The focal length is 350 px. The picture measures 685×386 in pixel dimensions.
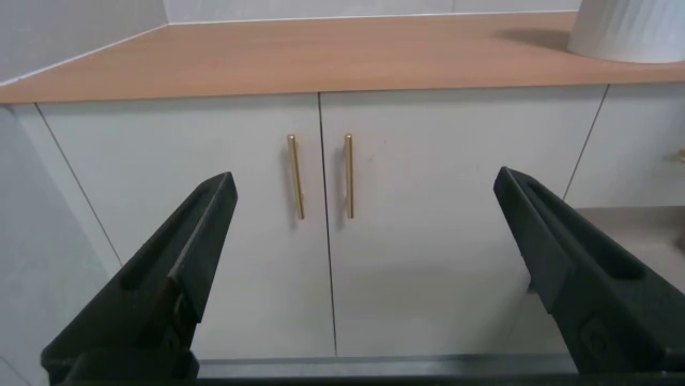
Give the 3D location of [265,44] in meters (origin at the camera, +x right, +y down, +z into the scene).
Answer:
(-0.139, -0.272, 0.625)

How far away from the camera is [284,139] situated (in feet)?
1.586

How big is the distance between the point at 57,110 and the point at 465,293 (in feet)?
2.379

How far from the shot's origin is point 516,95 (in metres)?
0.453

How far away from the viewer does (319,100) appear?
1.491 feet

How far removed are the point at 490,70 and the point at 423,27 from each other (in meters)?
0.339

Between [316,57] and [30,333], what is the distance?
576 mm

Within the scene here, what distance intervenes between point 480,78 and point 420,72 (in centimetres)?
7.4

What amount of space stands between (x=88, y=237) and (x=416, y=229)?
0.555 meters

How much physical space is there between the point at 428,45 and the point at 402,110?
0.631ft

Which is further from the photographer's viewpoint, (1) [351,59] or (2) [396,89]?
(1) [351,59]

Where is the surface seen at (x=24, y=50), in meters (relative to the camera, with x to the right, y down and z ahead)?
(-0.452, -0.205, 0.489)

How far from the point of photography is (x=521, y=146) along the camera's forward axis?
1.631ft

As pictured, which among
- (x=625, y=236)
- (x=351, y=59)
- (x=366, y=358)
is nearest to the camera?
(x=351, y=59)

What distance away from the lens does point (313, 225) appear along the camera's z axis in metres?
0.575

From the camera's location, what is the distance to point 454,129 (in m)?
0.479

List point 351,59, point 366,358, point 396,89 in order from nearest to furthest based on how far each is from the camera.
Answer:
point 396,89 → point 351,59 → point 366,358

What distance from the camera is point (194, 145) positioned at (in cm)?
48.7

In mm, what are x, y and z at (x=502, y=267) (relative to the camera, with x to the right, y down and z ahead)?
(293, 131, 643)

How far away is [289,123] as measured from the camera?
1.541ft

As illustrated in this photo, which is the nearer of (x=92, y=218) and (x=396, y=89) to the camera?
(x=396, y=89)

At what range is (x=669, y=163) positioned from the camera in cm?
52.3
